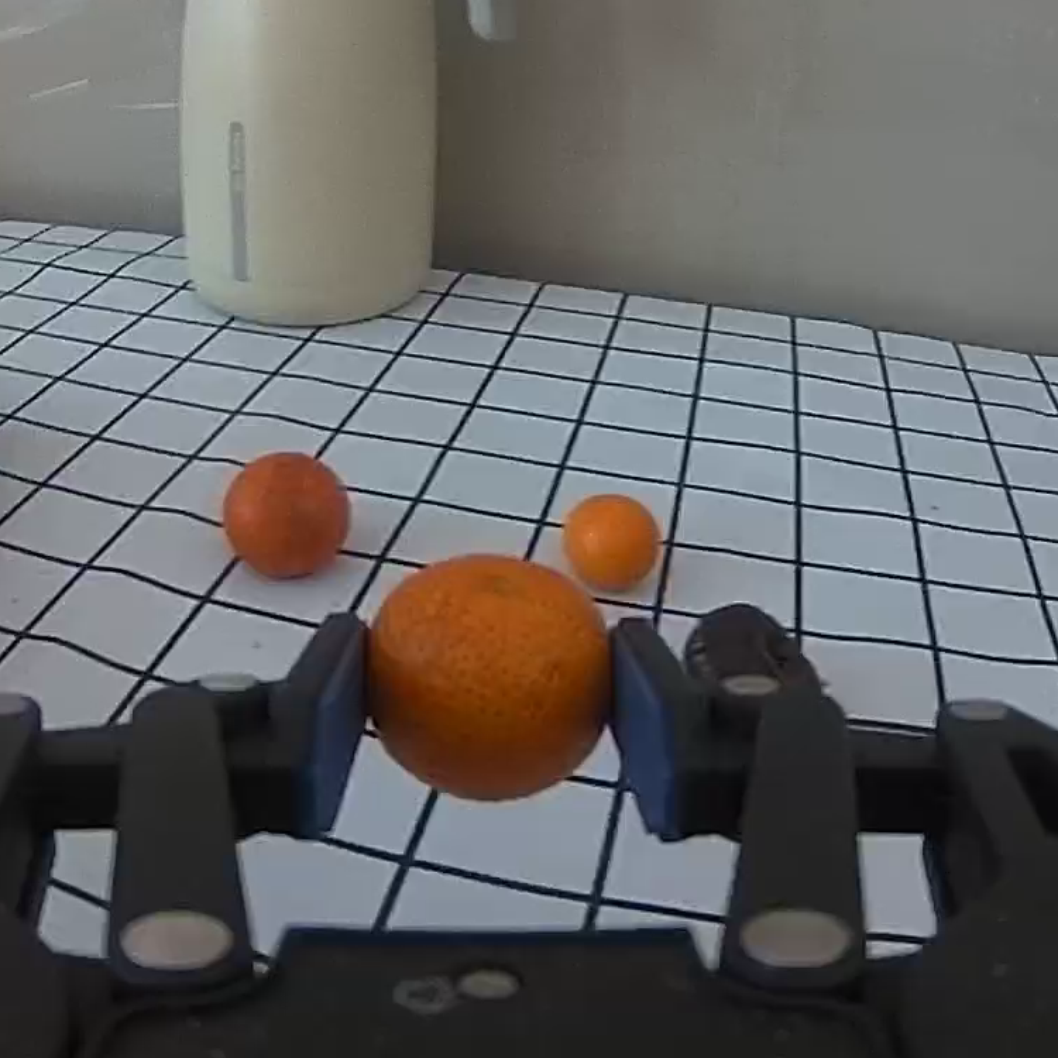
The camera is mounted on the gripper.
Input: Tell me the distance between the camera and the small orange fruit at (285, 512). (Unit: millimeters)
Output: About 324 mm from the camera.
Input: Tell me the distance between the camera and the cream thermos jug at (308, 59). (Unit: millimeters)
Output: About 461 mm from the camera.
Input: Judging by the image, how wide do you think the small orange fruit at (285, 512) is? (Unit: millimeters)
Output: Around 41 mm across.
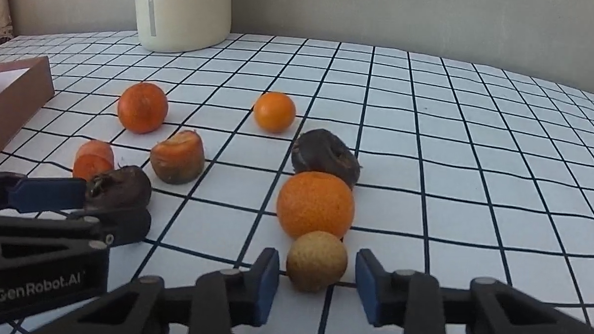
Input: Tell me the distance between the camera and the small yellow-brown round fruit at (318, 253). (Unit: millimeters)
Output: About 138 mm from the camera.
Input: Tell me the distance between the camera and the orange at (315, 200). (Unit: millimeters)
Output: About 171 mm from the camera.
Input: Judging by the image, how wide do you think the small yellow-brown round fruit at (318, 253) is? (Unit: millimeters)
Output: Around 26 mm across.
